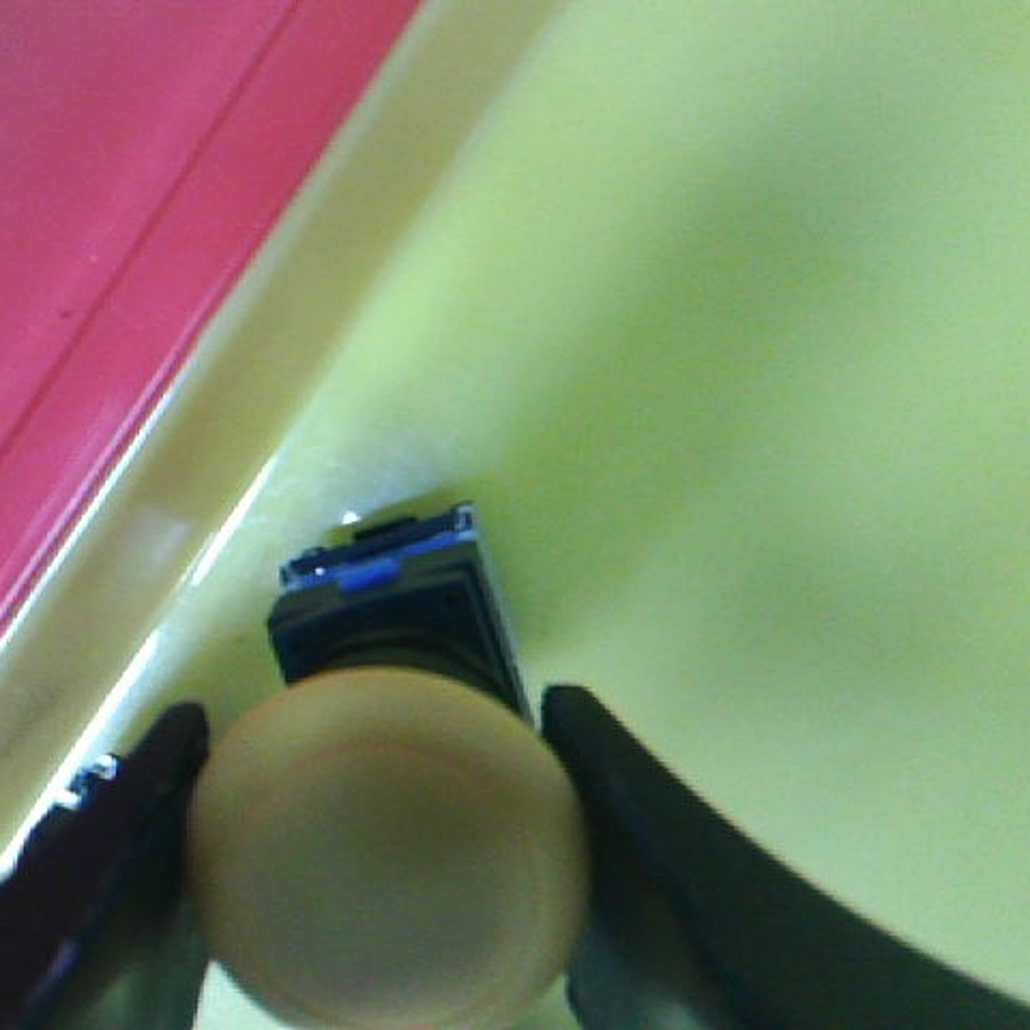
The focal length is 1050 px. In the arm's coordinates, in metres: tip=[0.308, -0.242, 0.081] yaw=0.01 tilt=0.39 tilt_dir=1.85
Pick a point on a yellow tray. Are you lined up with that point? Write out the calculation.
Yellow tray: pixel (681, 284)
Spot straight below the gripper: (394, 780)
Error right in the image ≈ 0.043 m
Error up in the image ≈ 0.065 m
Image right, in the arm's axes = (cos(yaw), sin(yaw)) = (cos(0.01), sin(0.01)) = (1.000, 0.010)
Image up, in the arm's axes = (-sin(yaw), cos(yaw)) = (-0.010, 1.000)
Move = error right × image right + error up × image up = 0.043 × (1.000, 0.010) + 0.065 × (-0.010, 1.000) = (0.042, 0.065) m
Target = tip + move = (0.308, -0.242) + (0.042, 0.065) = (0.350, -0.177) m
Length of the move = √(0.042² + 0.065²) = 0.077 m
Lined up (within 0.02 m)? 0.077 ≥ 0.02, so no
